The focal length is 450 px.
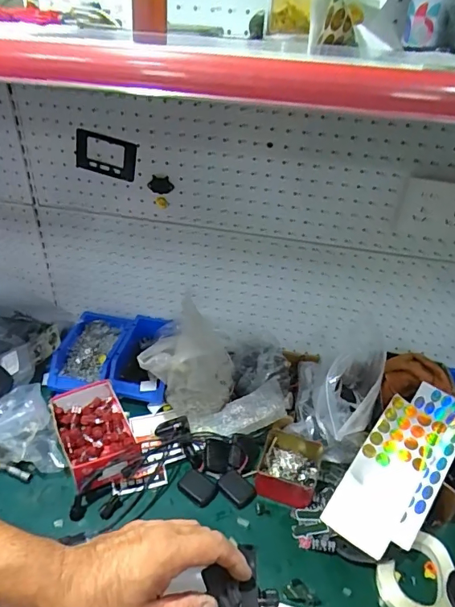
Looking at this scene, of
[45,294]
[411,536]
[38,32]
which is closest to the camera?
[38,32]

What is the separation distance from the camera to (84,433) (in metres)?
0.794

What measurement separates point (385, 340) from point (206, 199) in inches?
18.01

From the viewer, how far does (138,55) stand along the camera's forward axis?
425 millimetres

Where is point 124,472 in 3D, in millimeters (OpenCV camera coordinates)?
(-169, 275, 739)

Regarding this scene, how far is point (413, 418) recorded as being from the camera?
2.553 ft

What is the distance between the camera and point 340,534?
27.33 inches

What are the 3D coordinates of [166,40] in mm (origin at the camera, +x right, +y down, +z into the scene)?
(-59, -255, 440)

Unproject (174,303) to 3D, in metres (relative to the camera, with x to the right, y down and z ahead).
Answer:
(-0.115, 0.001, 0.978)

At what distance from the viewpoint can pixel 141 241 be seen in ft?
2.929

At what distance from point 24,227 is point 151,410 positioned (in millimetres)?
447

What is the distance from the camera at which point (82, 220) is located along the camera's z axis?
883 millimetres

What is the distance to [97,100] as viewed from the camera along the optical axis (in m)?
0.719

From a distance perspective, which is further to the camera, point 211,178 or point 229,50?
point 211,178

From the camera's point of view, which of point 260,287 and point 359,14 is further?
point 260,287

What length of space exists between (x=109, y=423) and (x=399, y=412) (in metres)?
0.513

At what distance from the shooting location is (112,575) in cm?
34.4

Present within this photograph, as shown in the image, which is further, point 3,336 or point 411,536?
point 3,336

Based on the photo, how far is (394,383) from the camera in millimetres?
849

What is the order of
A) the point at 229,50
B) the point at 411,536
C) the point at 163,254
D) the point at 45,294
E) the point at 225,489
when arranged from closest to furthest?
the point at 229,50
the point at 411,536
the point at 225,489
the point at 163,254
the point at 45,294

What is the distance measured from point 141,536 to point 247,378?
0.517 m

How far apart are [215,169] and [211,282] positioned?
0.237 m

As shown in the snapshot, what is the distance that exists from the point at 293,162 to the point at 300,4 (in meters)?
0.247
